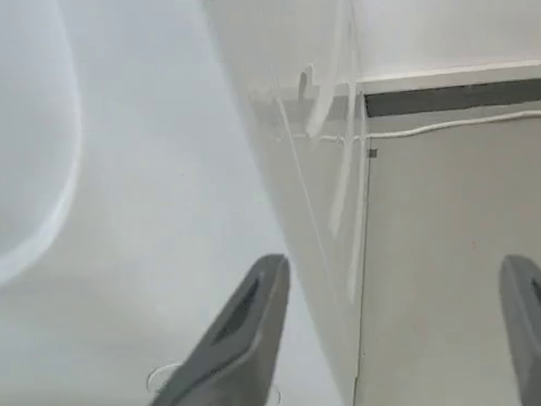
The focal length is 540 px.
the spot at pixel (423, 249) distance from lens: 643 millimeters
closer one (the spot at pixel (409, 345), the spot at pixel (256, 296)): the spot at pixel (256, 296)
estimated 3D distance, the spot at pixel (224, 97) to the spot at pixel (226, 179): 51 millimeters
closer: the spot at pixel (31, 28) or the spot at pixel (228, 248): the spot at pixel (31, 28)
